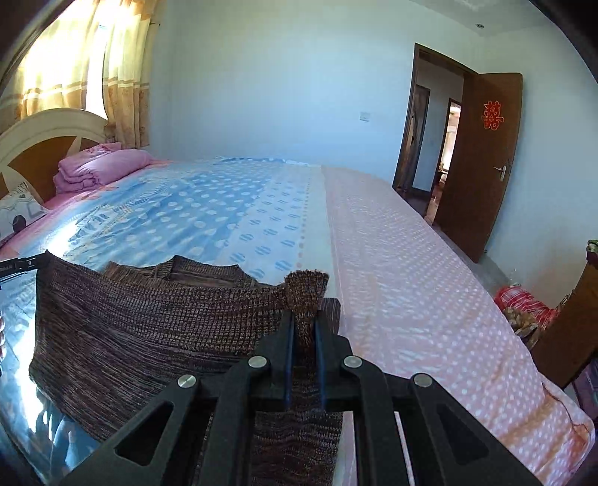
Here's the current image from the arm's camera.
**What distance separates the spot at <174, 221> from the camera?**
537 mm.

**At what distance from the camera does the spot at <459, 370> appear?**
240 mm.

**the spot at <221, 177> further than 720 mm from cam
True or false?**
True.

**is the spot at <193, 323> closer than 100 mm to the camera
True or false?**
False.

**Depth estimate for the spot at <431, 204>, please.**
3544 mm.

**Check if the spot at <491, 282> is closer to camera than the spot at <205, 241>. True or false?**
False.

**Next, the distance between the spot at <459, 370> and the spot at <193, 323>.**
367 mm.

